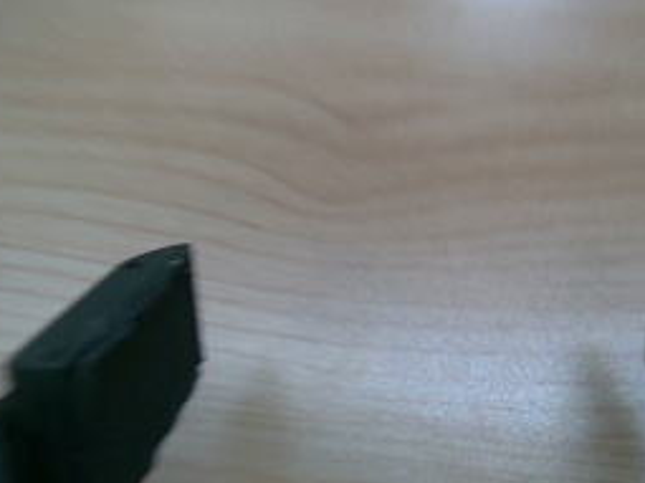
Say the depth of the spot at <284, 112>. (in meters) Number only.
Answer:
0.148
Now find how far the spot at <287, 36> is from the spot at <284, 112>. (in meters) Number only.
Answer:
0.028
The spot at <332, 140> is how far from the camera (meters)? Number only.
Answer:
0.141
